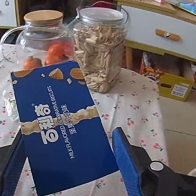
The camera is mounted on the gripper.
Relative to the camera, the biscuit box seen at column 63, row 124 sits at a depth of 11.2 cm.
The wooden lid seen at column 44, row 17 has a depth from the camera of 35.4 cm.
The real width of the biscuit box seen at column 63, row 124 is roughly 5.2 cm.
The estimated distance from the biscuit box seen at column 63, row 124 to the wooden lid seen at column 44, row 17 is 30.1 cm.
